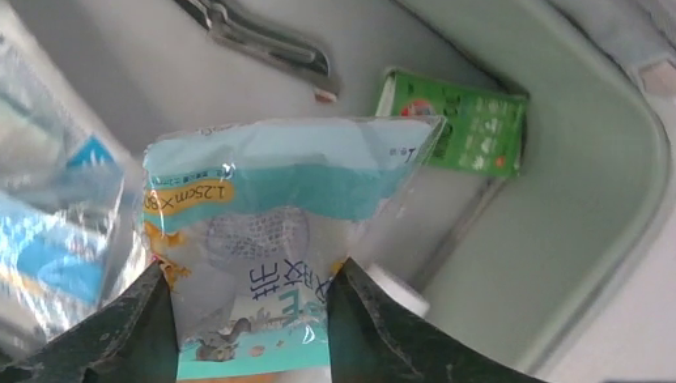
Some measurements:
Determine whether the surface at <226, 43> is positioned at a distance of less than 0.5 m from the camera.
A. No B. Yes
B
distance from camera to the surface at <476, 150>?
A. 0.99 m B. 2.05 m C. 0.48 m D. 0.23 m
D
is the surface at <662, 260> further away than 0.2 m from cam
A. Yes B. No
A
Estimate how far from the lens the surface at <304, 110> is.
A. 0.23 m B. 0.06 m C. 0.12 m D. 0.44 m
A
